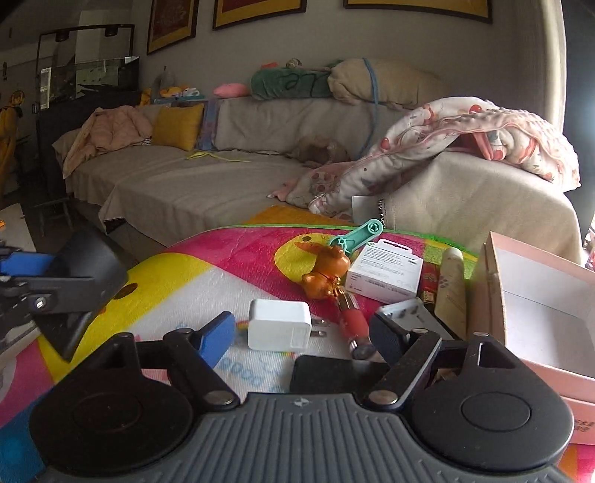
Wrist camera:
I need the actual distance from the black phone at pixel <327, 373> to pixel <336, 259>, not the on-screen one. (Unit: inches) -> 3.9 inches
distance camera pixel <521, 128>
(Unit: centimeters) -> 28.8 centimeters
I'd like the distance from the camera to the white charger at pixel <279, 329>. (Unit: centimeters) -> 18.2 centimeters
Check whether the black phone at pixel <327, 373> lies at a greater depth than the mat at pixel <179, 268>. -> No
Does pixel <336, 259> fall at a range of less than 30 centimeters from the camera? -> Yes
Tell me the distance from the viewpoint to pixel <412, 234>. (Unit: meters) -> 0.380 meters
